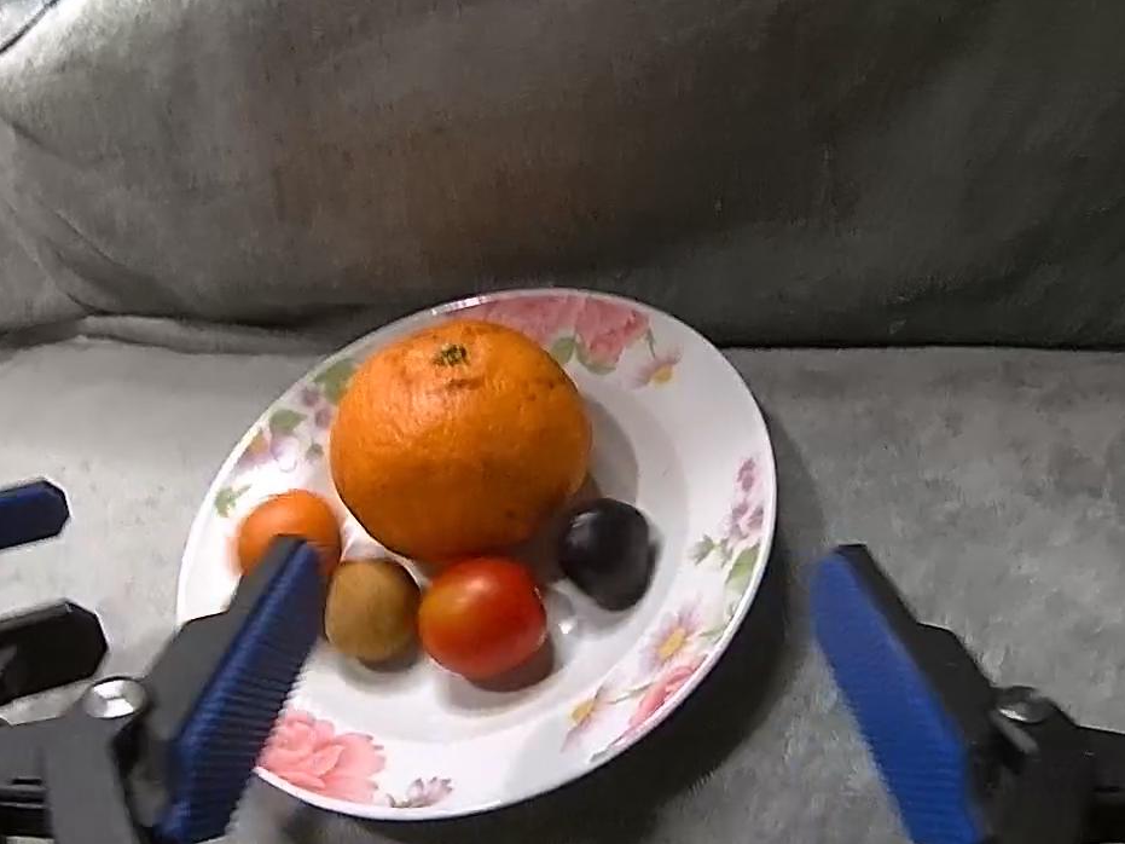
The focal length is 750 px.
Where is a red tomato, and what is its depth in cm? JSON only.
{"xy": [481, 617], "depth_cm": 17.3}
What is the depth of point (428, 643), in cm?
17.7
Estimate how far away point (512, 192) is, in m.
0.24
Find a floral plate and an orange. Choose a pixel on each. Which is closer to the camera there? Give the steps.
Floral plate: at (407, 743), depth: about 16.3 cm
Orange: at (460, 437), depth: about 18.4 cm
Comparison: 16.3 < 18.4
Closer to the camera: floral plate
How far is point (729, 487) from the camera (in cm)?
18.7
